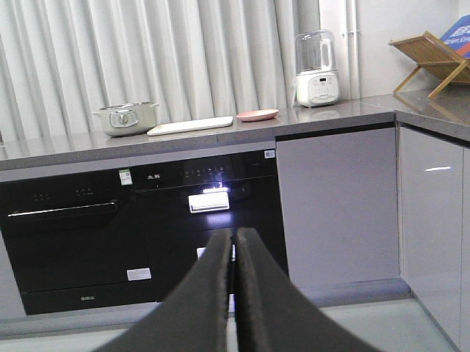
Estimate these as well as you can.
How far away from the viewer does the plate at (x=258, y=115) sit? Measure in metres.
1.594 m from the camera.
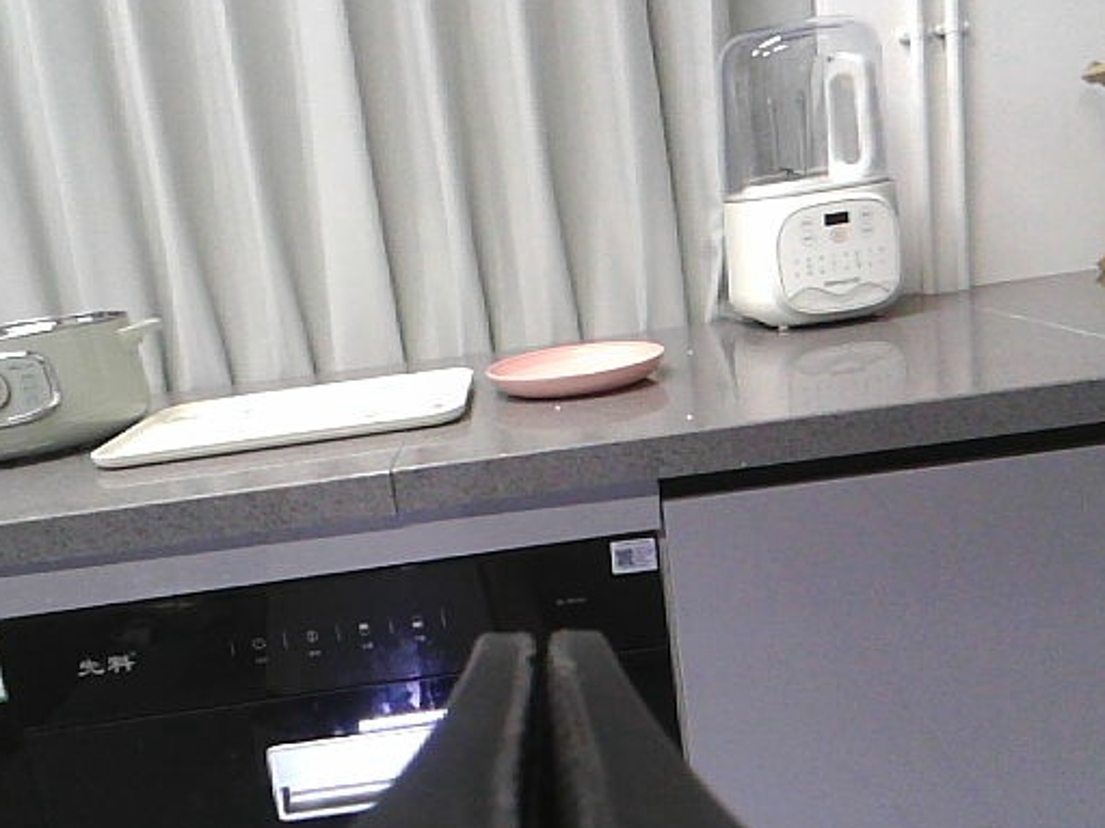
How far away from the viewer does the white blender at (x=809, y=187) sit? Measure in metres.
1.323 m from the camera.
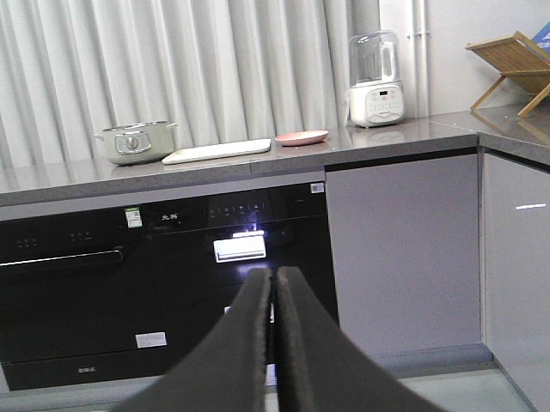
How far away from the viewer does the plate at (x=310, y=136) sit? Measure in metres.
1.624 m from the camera.
